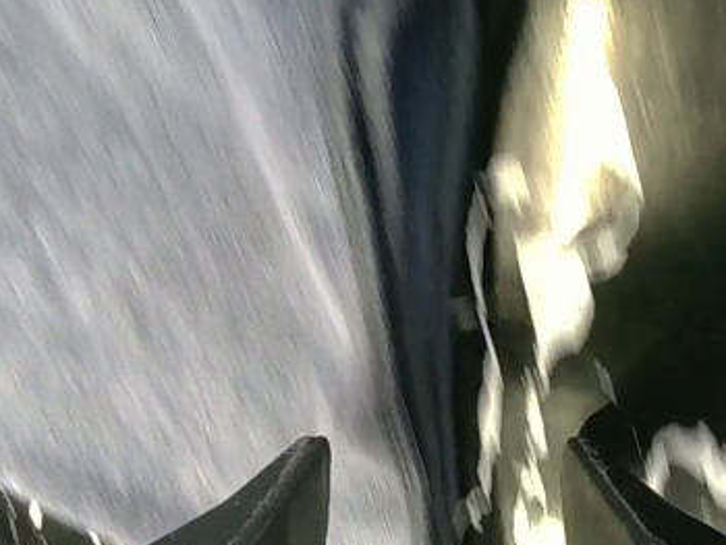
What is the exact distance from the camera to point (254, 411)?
185 millimetres

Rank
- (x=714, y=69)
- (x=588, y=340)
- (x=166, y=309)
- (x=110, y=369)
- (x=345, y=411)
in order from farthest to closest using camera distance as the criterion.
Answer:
1. (x=110, y=369)
2. (x=166, y=309)
3. (x=345, y=411)
4. (x=588, y=340)
5. (x=714, y=69)

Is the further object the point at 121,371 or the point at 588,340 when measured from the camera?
the point at 121,371

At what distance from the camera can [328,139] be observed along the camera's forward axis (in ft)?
0.456

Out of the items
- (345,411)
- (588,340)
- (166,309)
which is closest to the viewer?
(588,340)

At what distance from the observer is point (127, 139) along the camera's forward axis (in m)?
0.177

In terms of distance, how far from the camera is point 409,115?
5.16 inches

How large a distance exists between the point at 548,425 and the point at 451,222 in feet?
0.138

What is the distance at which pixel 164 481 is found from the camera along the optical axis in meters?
0.217

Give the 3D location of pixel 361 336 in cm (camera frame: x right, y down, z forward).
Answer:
(0.0, 1.2, 15.1)

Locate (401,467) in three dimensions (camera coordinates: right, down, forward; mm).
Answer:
(8, 39, 159)

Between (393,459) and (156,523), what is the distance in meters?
0.098

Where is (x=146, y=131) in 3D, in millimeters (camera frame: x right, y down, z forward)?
(-43, -28, 173)

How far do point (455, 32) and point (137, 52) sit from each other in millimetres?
68

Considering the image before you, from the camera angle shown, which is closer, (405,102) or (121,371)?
(405,102)

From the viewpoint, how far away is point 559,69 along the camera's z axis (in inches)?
4.89

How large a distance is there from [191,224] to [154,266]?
0.019 meters

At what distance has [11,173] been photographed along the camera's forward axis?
206mm

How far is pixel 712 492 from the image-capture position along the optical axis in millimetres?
131

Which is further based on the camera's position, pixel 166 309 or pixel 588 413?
pixel 166 309

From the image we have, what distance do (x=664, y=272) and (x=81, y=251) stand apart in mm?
137

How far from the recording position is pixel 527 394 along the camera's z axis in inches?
5.82
